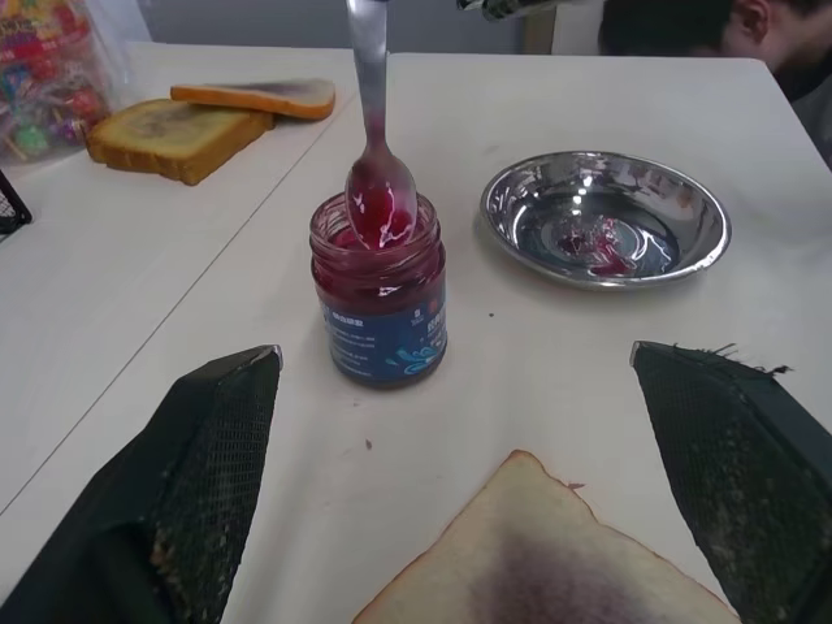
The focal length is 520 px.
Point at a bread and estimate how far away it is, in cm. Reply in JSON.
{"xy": [183, 142], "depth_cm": 40.6}
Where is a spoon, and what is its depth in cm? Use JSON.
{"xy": [382, 207], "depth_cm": 19.9}
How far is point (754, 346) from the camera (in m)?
0.253
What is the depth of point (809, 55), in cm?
84.8
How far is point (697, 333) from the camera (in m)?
0.261
